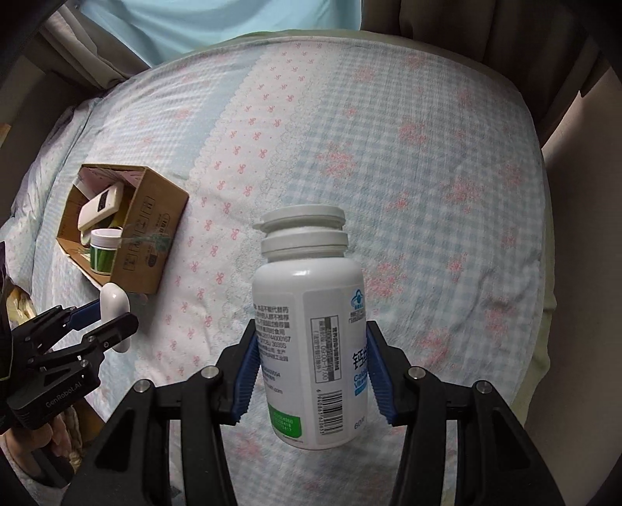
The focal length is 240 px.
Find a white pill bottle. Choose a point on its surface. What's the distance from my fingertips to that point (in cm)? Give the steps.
Where the fingertips would meet: pixel (313, 328), depth ≈ 12.9 cm
White pill bottle: pixel (309, 322), depth ≈ 8.7 cm
Forward = object depth − fingertip depth = 8.7 − 12.9 = -4.2 cm
Right of the fingertips ≈ -0.2 cm
Down from the fingertips ≈ -1.4 cm
Total distance = √(forward² + right² + down²) = √((-4.2)² + (-0.2)² + (-1.4)²) = 4.4 cm
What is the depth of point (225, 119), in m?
0.347
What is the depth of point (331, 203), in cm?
28.3
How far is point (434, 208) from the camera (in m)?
0.255
